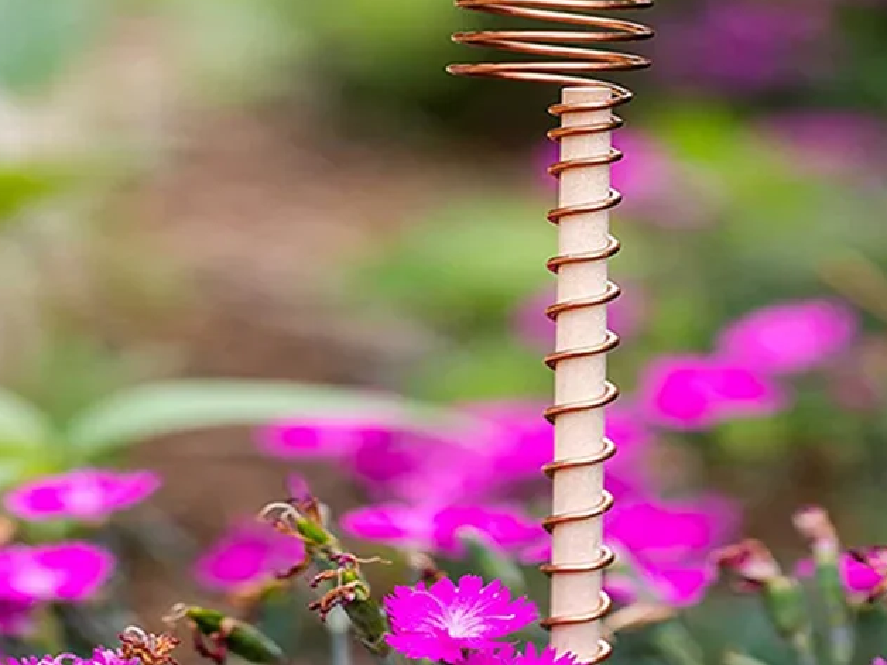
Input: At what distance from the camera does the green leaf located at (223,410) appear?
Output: ~61.4 cm.
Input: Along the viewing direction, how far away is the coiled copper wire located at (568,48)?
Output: ~42.4 cm.
